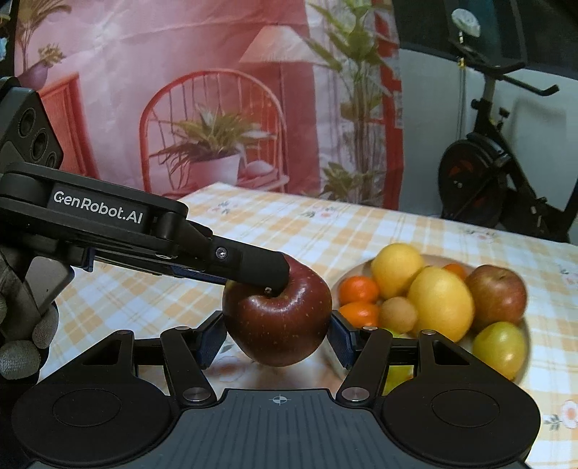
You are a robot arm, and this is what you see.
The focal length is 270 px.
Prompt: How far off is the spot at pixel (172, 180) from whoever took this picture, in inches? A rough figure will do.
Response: I'd say 26 in.

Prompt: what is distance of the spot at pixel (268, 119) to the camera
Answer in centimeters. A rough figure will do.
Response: About 69 cm.

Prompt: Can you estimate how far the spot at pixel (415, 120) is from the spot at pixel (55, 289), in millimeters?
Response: About 1576 mm.

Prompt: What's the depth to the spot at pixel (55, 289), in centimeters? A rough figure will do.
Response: Close to 10 cm.

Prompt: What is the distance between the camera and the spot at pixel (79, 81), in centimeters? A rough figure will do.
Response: I'd estimate 43 cm.

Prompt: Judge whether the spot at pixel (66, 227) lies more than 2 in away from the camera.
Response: Yes.

